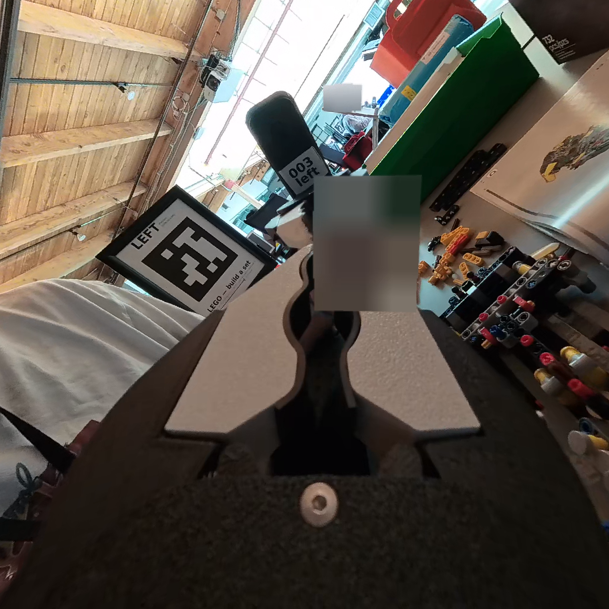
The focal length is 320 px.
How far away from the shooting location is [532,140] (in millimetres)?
336

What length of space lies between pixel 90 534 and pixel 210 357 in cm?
3.7

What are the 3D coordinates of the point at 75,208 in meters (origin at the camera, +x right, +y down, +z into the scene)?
(-3.055, -1.343, 4.498)

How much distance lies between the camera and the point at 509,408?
67 mm

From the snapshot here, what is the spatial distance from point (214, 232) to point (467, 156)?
57.6 cm

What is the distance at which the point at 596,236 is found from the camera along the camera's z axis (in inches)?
6.55

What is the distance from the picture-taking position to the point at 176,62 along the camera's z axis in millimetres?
4434

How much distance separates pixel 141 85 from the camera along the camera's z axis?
4.185 meters

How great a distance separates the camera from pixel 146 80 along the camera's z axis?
4.243m

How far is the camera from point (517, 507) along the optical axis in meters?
0.053

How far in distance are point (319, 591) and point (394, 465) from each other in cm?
2.2

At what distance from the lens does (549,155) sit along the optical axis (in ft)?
0.951

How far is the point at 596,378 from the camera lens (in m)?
0.140

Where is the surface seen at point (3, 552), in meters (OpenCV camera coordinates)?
(-0.217, 0.178, 0.266)

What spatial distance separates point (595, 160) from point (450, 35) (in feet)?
3.552

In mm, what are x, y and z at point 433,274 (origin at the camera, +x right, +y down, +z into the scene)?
(149, -37, 356)
